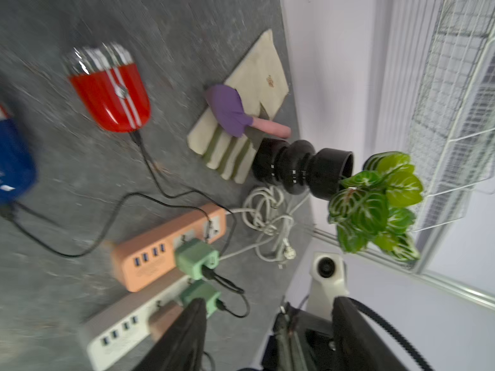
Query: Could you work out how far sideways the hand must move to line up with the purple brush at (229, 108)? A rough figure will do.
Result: Left: 56 mm.
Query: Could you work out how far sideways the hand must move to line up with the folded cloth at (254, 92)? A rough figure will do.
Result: Left: 18 mm.
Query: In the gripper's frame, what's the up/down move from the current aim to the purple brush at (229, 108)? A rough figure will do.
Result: Up: 39 mm.
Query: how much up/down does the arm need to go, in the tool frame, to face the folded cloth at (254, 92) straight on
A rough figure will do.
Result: Up: 59 mm.
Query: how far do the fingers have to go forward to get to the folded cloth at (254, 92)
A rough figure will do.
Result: 350 mm.
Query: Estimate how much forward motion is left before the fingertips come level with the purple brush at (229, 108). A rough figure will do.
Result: 298 mm.
